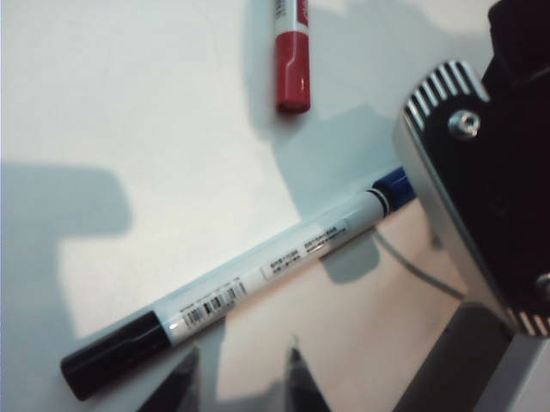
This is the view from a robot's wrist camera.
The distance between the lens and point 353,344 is 17.7 cm.
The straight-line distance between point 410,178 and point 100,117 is 11.1 cm.
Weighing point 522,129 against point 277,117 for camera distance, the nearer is point 522,129.
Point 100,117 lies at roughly 14.3 cm from the camera.
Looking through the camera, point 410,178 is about 11.1 cm away.
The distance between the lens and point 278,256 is 15.2 cm.
